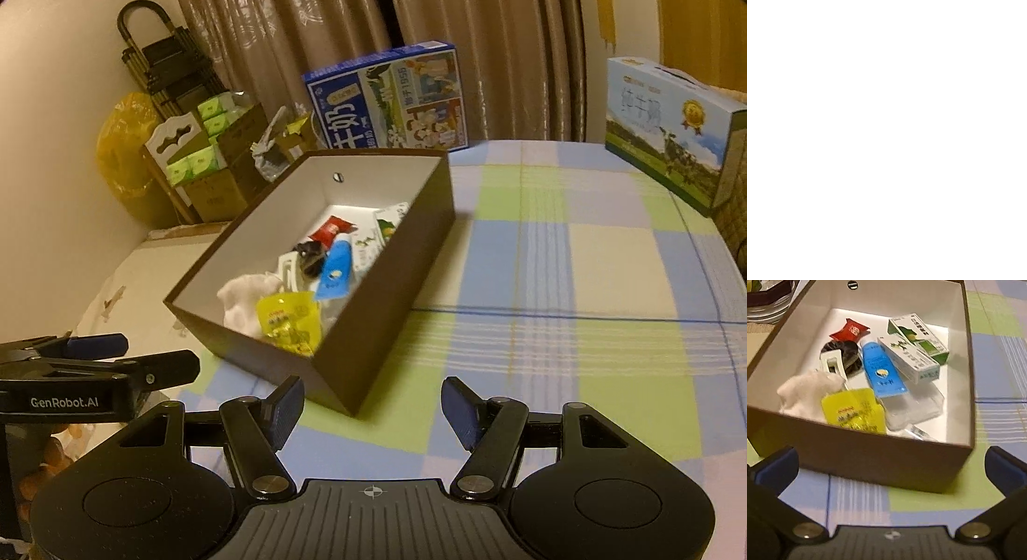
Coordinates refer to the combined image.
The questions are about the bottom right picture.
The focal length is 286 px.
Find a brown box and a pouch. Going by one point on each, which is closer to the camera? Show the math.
Brown box: at (861, 462), depth ≈ 28.3 cm
Pouch: at (853, 413), depth ≈ 34.5 cm
Compare the depths: 28.3 < 34.5
Answer: brown box
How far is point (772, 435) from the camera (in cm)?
27.2
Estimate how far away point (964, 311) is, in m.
0.397
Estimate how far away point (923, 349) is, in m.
0.449
